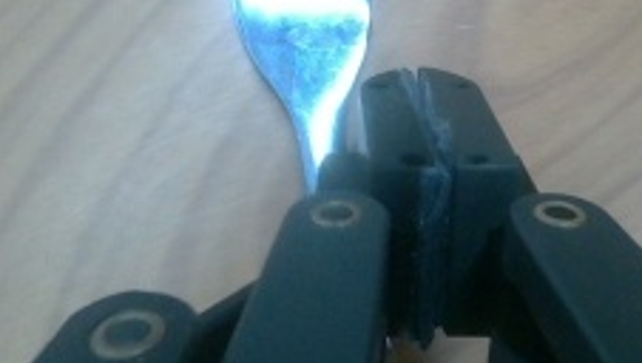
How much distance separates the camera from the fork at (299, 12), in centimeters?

Its depth is about 11.0 cm.

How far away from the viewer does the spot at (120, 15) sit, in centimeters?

The camera is 10.9 cm from the spot at (120, 15).

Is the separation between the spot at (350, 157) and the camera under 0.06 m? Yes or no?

No

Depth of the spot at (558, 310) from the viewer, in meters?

About 0.063 m.

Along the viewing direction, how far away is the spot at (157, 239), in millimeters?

I'd say 106 mm.

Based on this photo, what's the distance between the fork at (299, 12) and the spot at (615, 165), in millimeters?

About 65 mm apart.

